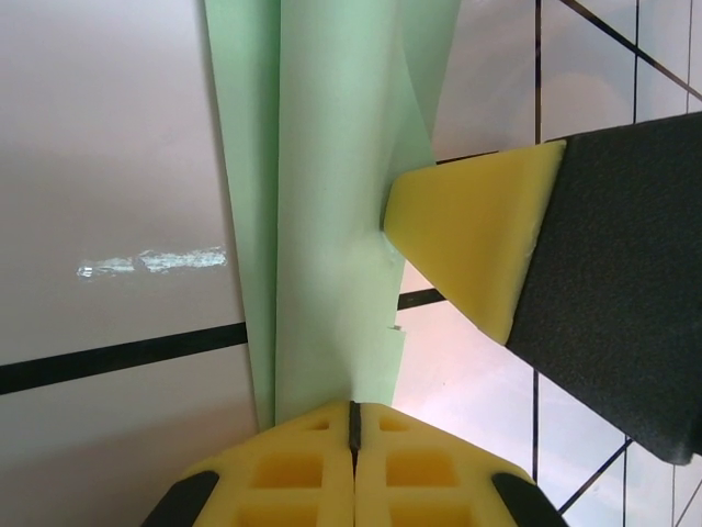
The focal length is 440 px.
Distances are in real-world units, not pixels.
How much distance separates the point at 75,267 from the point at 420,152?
0.075 metres

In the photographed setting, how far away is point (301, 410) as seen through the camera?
8.8cm

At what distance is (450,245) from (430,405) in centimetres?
5.5

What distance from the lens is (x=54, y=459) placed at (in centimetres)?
6.2

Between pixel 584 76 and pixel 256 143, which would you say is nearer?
pixel 256 143

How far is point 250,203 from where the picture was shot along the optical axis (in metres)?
0.080

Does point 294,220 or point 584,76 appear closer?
point 294,220

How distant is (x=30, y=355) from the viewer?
60 millimetres

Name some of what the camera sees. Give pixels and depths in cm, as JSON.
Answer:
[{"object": "folded paper", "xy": [318, 165], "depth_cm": 8.0}]

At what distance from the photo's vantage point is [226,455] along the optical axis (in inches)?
2.72

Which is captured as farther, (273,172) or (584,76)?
(584,76)

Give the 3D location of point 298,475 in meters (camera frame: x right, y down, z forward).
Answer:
(-0.008, 0.035, 0.073)

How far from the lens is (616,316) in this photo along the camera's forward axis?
0.062 metres

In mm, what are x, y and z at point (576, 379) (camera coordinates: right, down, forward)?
(35, 18, 67)

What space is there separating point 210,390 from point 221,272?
21 millimetres

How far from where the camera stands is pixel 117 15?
0.065m

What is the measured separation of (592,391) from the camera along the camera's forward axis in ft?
0.213

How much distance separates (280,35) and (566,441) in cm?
18.2
